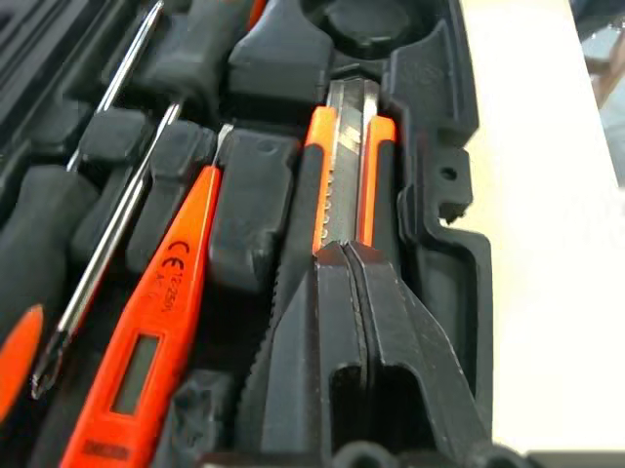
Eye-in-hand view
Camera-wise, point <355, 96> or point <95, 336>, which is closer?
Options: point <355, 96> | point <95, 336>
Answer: point <95, 336>
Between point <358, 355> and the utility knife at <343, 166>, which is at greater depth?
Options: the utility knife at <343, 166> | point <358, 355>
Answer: the utility knife at <343, 166>
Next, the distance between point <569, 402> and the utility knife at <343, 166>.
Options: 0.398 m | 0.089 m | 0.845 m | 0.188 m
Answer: 0.089 m
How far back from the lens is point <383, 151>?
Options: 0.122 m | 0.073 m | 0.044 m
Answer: 0.122 m
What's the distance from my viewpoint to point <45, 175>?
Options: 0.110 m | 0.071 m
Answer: 0.110 m
